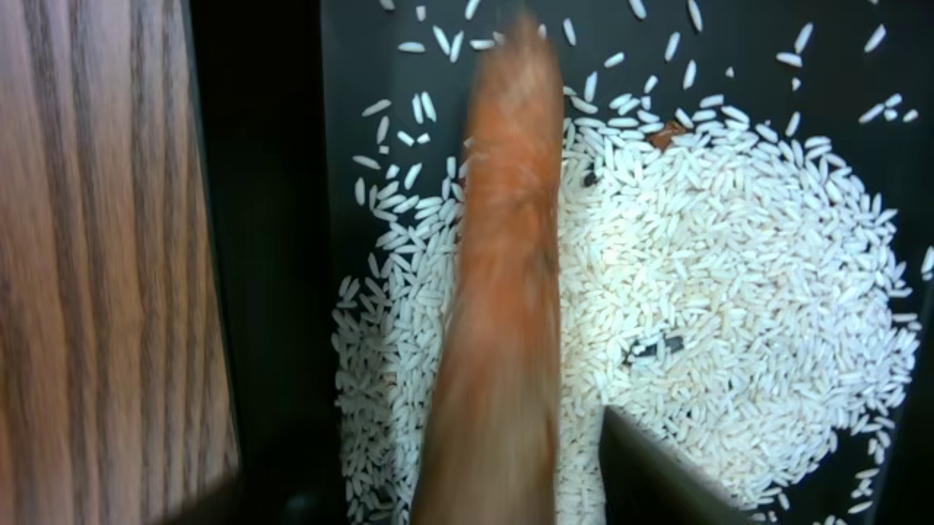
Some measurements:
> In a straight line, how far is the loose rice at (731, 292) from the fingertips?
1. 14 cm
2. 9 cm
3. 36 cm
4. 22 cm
2.
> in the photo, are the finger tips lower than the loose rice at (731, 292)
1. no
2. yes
2.
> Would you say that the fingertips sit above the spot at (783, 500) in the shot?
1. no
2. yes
2.
